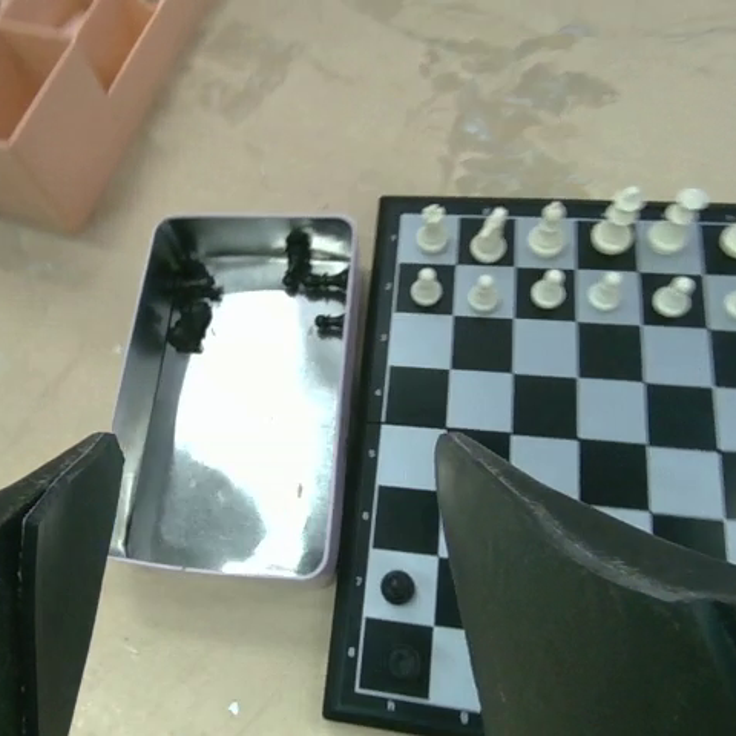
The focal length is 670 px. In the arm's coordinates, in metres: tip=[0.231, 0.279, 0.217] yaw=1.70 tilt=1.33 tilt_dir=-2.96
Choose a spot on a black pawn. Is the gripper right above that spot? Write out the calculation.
Black pawn: at (394, 583)
Spot straight below the gripper: (353, 572)
Error right in the picture ≈ 0.019 m
Error up in the picture ≈ -0.006 m
Picture right, in the arm's axes = (cos(yaw), sin(yaw)) = (cos(1.70), sin(1.70)) = (-0.129, 0.992)
Picture up, in the arm's axes = (-sin(yaw), cos(yaw)) = (-0.992, -0.129)
Move = error right * picture right + error up * picture up = 0.019 * (-0.129, 0.992) + (-0.006) * (-0.992, -0.129) = (0.004, 0.020) m
New position = tip + move = (0.231, 0.279) + (0.004, 0.020) = (0.235, 0.299) m
Distance to move = sqrt(0.004^2 + 0.020^2) = 0.02040 m
Lined up (within 0.02 m)? 0.02040 >= 0.02, so no
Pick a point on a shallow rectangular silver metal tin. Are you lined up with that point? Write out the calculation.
Shallow rectangular silver metal tin: at (229, 413)
Spot straight below the gripper: (353, 572)
Error right in the picture ≈ -0.067 m
Error up in the picture ≈ 0.090 m
Picture right, in the arm's axes = (cos(yaw), sin(yaw)) = (cos(1.70), sin(1.70)) = (-0.129, 0.992)
Picture up, in the arm's axes = (-sin(yaw), cos(yaw)) = (-0.992, -0.129)
Move = error right * picture right + error up * picture up = -0.067 * (-0.129, 0.992) + 0.090 * (-0.992, -0.129) = (-0.081, -0.078) m
New position = tip + move = (0.231, 0.279) + (-0.081, -0.078) = (0.150, 0.201) m
Distance to move = sqrt((-0.081)^2 + (-0.078)^2) = 0.112 m
Lined up (within 0.02 m)? 0.112 >= 0.02, so no
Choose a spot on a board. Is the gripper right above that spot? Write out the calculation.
Board: at (724, 428)
Spot straight below the gripper: (353, 572)
Error right in the picture ≈ 0.179 m
Error up in the picture ≈ 0.061 m
Picture right, in the arm's axes = (cos(yaw), sin(yaw)) = (cos(1.70), sin(1.70)) = (-0.129, 0.992)
Picture up, in the arm's axes = (-sin(yaw), cos(yaw)) = (-0.992, -0.129)
Move = error right * picture right + error up * picture up = 0.179 * (-0.129, 0.992) + 0.061 * (-0.992, -0.129) = (-0.084, 0.170) m
New position = tip + move = (0.231, 0.279) + (-0.084, 0.170) = (0.147, 0.449) m
Distance to move = sqrt((-0.084)^2 + 0.170^2) = 0.190 m
Lined up (within 0.02 m)? 0.190 >= 0.02, so no
